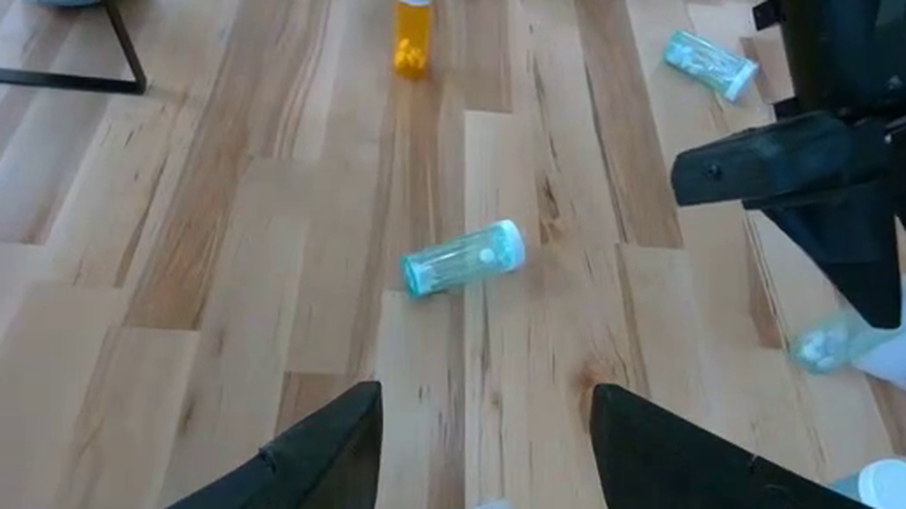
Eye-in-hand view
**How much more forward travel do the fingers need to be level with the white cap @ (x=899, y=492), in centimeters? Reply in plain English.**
8.0 centimeters or so.

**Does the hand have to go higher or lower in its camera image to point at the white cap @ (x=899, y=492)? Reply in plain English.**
The gripper should go down.

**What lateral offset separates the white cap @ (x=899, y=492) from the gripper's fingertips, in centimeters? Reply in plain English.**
Best guess: 16.1 centimeters to the right.

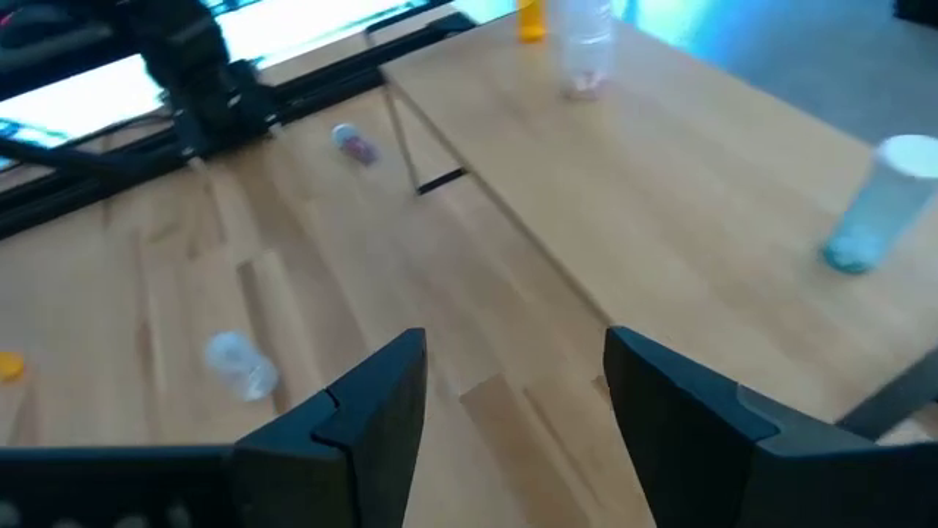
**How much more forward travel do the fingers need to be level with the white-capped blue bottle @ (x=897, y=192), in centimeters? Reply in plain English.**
9.0 centimeters or so.

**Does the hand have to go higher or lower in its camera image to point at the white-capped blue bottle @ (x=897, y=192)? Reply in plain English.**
The gripper should go up.

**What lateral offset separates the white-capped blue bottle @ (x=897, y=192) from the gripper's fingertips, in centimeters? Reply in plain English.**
Best guess: 15.6 centimeters to the right.

